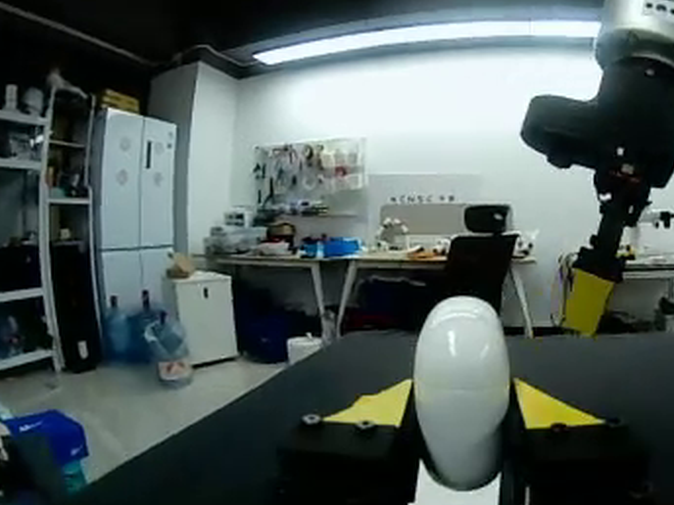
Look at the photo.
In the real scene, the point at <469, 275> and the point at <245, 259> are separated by 1.83 metres, point to point.
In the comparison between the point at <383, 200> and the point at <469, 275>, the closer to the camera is the point at <469, 275>.
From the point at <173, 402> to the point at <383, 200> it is 2.21 metres.
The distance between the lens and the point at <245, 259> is 3.22 metres.
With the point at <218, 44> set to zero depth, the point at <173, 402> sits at -1.38 metres.
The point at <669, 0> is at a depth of 0.17 metres.
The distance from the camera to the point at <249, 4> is 3.42 metres.
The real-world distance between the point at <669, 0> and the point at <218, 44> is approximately 4.13 metres.
